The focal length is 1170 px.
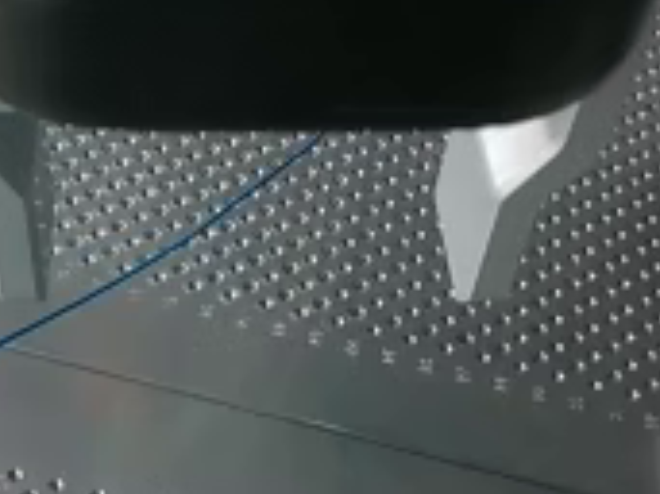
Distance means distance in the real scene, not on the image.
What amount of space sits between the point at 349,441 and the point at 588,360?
154mm

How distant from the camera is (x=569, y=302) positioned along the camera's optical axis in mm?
692

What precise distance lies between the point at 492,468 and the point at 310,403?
0.09 m

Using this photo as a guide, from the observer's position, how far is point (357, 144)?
0.74 meters

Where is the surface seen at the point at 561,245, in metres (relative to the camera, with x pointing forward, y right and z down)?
(0.723, 0.135, -0.001)

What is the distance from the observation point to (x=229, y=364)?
0.60 metres

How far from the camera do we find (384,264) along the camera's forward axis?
0.68 metres

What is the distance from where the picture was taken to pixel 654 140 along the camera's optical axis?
811 mm

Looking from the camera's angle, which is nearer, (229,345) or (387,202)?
(229,345)

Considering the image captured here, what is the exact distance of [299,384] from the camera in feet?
2.00

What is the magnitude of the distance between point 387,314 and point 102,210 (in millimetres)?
170

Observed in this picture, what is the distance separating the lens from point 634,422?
645 millimetres

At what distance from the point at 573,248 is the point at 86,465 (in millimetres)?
328

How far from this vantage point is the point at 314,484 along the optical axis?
0.57m

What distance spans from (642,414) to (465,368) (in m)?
0.09

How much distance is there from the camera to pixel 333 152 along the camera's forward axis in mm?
733

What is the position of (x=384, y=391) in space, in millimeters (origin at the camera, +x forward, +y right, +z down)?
(618, 27, 75)

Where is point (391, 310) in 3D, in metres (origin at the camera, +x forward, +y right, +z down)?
(0.656, 0.033, 0.035)

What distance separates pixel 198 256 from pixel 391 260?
0.11 meters
